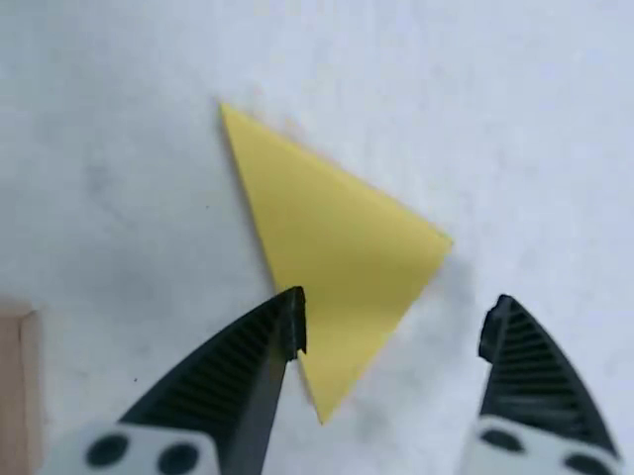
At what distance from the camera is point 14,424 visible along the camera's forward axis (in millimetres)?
148

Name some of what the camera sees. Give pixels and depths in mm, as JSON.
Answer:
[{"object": "table", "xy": [515, 119], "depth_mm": 121}, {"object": "yellow triangle", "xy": [332, 248], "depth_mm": 125}]

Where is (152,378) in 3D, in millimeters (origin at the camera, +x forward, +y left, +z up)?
(143, 56, -45)

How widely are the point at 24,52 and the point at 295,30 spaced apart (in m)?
0.074

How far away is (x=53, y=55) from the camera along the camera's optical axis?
12.0 centimetres

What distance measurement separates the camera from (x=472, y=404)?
0.469 feet

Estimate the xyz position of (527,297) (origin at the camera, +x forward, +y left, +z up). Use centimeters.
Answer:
(13.3, -6.0, -1.8)

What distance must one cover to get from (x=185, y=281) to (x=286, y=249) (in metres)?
0.034

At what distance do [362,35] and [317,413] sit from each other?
0.113 m

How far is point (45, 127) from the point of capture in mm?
125

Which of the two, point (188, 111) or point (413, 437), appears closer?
point (188, 111)

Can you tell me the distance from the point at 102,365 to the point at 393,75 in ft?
0.408

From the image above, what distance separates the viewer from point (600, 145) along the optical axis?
0.401ft

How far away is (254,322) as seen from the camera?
111mm

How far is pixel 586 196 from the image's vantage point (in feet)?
0.412

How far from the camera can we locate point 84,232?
0.132 metres

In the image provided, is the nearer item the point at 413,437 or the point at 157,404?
the point at 157,404

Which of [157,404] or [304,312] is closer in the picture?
[157,404]
